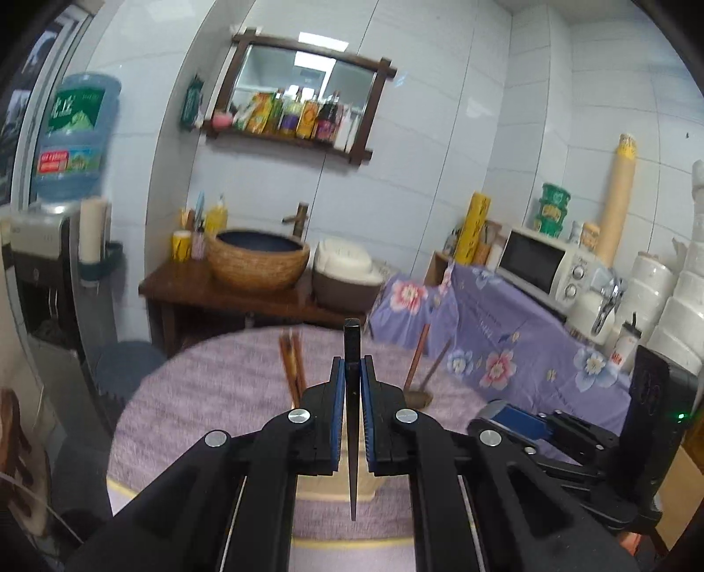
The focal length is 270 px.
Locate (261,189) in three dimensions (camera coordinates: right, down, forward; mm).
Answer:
(-403, -468, 1082)

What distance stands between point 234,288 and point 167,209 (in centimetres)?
43.2

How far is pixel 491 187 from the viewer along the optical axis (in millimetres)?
1265

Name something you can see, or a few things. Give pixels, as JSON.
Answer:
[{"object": "dark chopstick", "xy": [352, 423]}]

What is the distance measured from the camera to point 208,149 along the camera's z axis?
0.938 m

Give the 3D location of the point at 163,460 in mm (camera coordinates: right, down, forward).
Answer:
(-274, 240, 263)

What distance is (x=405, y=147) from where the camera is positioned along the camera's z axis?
1.152 m

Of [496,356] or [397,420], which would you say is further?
[496,356]

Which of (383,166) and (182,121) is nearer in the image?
(182,121)

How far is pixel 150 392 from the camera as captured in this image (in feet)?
1.185

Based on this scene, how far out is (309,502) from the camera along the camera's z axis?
0.291m

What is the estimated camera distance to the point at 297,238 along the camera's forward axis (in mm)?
1083

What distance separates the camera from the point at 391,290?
970 mm

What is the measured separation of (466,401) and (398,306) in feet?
1.418

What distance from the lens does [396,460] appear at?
64mm

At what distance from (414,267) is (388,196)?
0.415 meters

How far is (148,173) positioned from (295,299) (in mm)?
663

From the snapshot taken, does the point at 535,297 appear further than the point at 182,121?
Yes
